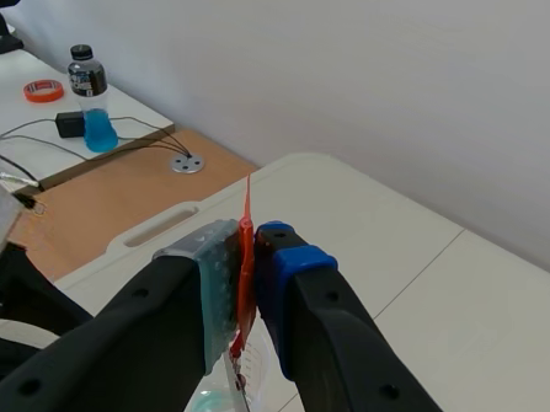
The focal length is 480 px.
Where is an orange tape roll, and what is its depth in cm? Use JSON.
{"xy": [43, 90], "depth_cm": 124.9}
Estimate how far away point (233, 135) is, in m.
1.084
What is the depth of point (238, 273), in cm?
12.3
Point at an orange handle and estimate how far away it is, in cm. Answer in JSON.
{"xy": [246, 260], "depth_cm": 12.4}
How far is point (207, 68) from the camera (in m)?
1.030
